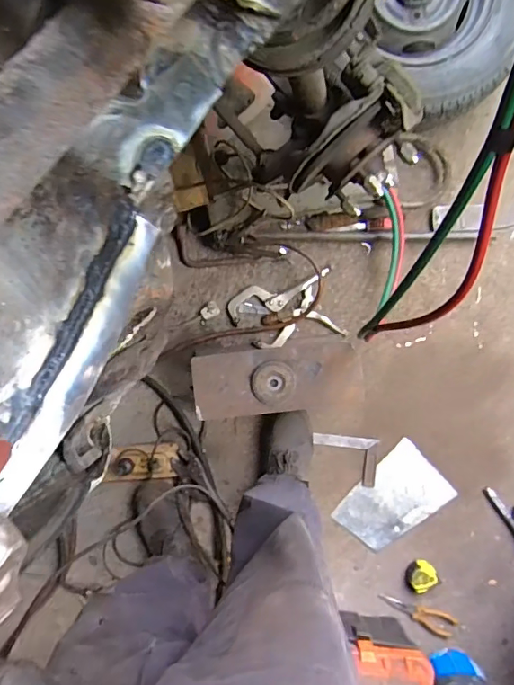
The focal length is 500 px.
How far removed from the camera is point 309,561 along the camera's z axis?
26.55 inches

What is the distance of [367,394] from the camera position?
123.3 centimetres

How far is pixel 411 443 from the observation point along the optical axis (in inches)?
48.85

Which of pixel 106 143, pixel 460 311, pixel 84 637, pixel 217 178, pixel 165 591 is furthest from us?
pixel 460 311

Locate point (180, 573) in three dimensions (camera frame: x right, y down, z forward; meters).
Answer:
(-0.153, 0.461, 1.005)

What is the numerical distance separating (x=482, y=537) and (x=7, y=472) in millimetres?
1264

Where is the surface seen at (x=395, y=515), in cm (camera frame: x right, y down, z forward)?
(34.6, 43.1, 125.5)

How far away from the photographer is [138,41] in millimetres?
181

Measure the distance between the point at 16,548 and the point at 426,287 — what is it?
1111mm

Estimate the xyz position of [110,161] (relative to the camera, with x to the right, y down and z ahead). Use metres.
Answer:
(-0.070, -0.087, 0.242)

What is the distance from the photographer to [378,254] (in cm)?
120.9

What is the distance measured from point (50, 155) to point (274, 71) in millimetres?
347

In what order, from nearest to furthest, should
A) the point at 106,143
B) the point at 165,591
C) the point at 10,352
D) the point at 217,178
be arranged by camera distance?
1. the point at 106,143
2. the point at 10,352
3. the point at 165,591
4. the point at 217,178

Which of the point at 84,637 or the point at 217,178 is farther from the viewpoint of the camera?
the point at 217,178

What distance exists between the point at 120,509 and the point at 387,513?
0.66m

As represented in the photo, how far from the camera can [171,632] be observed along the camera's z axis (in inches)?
31.12

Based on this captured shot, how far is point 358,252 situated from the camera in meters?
1.21

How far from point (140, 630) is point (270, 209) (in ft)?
2.63

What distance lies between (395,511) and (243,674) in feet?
2.72

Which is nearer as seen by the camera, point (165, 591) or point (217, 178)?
point (165, 591)

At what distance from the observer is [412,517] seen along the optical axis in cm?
125.7

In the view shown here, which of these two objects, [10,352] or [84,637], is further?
[84,637]

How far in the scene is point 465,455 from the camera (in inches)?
49.27
